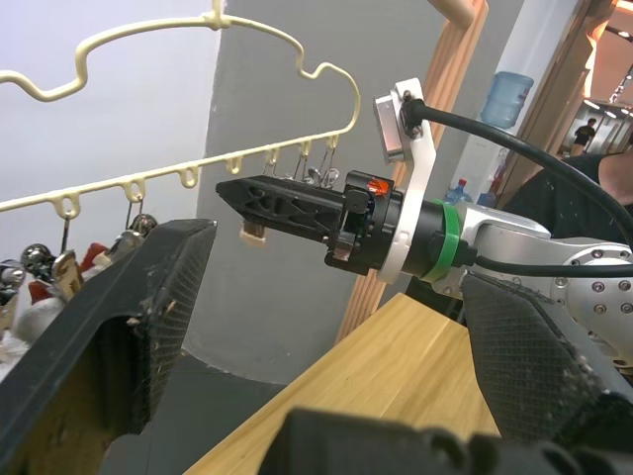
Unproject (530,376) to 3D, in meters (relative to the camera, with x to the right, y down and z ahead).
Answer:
(0.040, 0.026, 0.072)

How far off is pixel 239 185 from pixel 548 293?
18.0cm

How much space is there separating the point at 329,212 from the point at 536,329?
0.142 m

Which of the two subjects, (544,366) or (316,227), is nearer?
(544,366)

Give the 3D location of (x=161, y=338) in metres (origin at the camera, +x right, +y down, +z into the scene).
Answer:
(-0.026, 0.017, 0.065)

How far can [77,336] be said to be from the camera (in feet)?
0.180

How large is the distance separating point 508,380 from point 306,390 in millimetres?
412

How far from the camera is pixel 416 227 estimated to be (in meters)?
0.208

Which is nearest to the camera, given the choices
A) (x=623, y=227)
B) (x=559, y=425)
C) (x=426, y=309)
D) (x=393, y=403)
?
(x=559, y=425)

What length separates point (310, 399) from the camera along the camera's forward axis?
0.445 meters

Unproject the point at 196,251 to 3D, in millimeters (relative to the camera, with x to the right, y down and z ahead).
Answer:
(-25, 3, 81)

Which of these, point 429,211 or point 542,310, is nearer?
point 542,310

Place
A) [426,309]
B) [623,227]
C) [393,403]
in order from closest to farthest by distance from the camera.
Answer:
[623,227] < [393,403] < [426,309]

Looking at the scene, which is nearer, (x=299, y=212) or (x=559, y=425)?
(x=559, y=425)

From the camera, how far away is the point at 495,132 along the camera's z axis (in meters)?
0.177

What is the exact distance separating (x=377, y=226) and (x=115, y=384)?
0.523ft

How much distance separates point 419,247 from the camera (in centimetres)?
21.1

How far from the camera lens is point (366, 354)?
54.3 cm

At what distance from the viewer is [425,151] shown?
0.204 m

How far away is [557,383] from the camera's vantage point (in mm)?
65

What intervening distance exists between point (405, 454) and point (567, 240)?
22.6cm

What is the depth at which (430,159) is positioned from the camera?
0.205 meters
